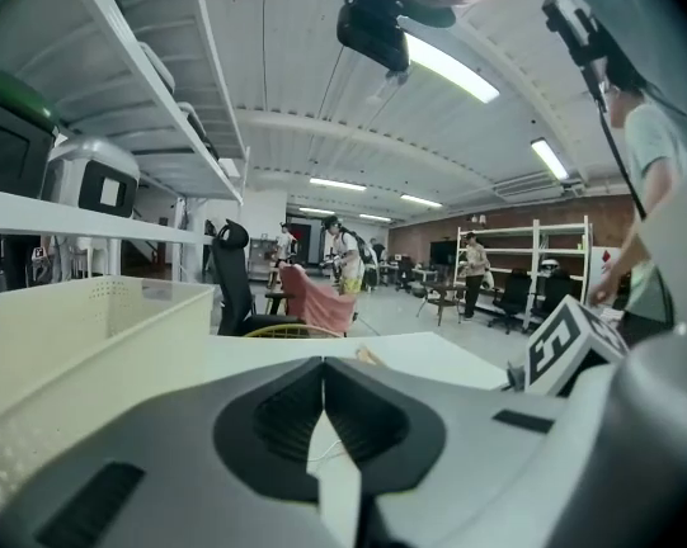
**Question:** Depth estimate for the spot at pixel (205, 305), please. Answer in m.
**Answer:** 0.25 metres

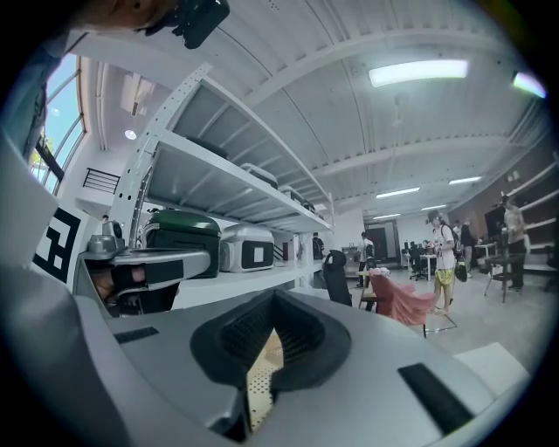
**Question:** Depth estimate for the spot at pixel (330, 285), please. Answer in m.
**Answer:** 0.92 metres

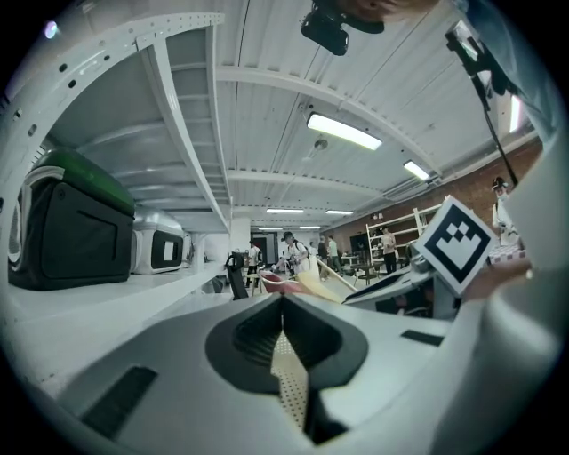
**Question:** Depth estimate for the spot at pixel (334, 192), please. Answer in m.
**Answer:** 3.91 metres

